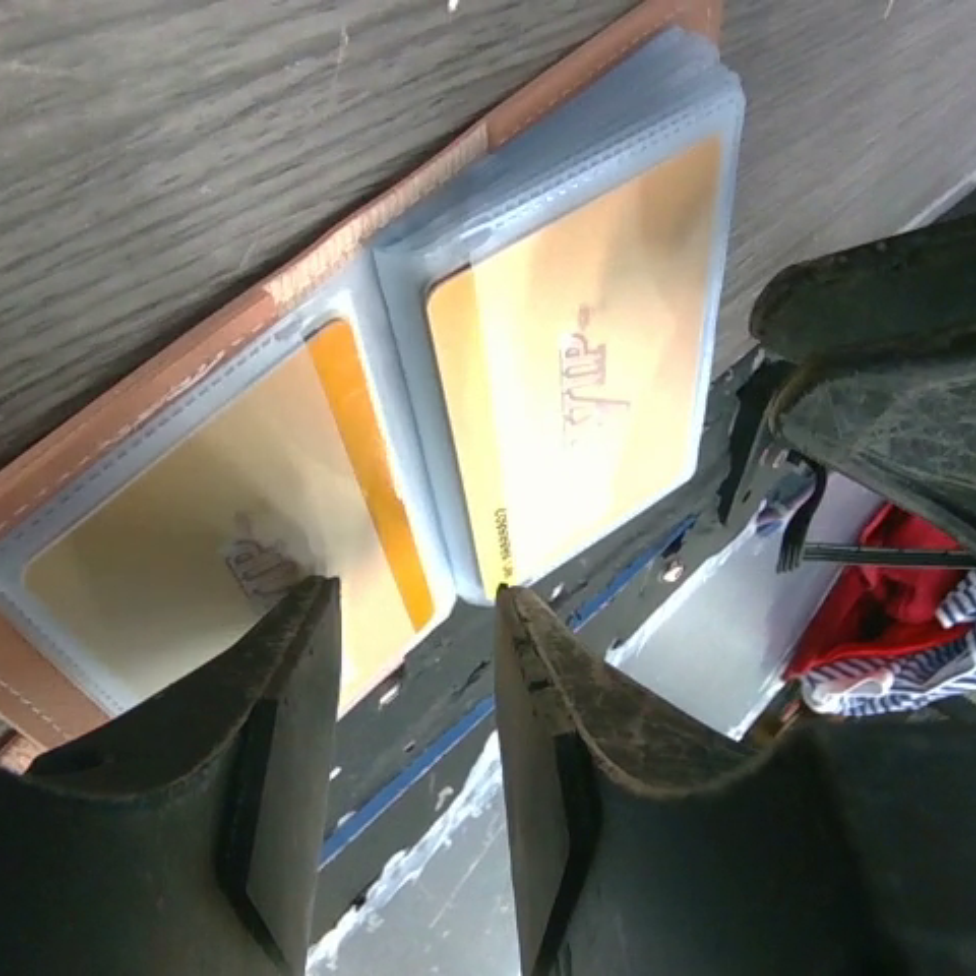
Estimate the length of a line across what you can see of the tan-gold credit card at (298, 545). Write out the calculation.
Physical size ≈ 5.3 cm
Endpoints: (124, 684), (394, 471)
Apparent size = √((394 − 124)² + (684 − 471)²) = 344 px
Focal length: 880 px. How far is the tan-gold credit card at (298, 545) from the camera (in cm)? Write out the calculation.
Depth = focal length × physical size ÷ apparent size = 880 × 5.3 ÷ 344 = 13.6 cm
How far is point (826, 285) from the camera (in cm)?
13.9
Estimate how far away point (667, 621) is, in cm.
35.7
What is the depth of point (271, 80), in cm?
10.0
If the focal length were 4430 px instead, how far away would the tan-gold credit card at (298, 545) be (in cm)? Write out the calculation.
Depth = focal length × physical size ÷ apparent size = 4430 × 5.3 ÷ 344 = 68.3 cm
